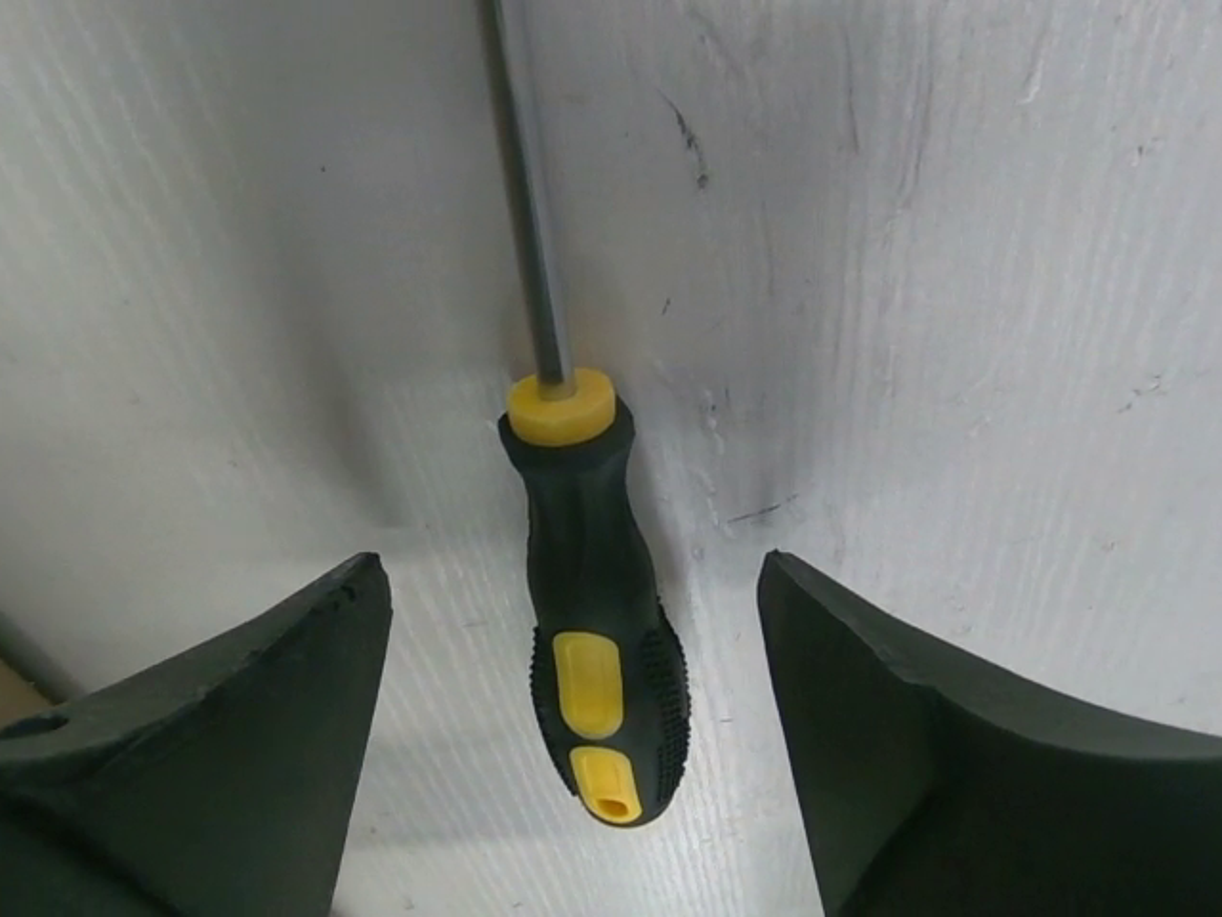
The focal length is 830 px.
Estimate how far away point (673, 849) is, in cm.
23.4
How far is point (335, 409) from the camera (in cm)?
14.0
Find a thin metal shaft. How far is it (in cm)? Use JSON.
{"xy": [506, 42], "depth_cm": 10.3}
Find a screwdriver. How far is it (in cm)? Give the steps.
Position in the image: (608, 654)
Endpoints: (500, 421), (625, 406)
Span in pixels = √((625 − 500)² + (421 − 406)²) = 126 px
Physical span ≈ 2.0 cm
Distance from the camera = focal length × physical span ÷ span in pixels = 830 × 2.0 ÷ 126 = 13.2 cm
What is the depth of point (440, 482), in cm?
15.0
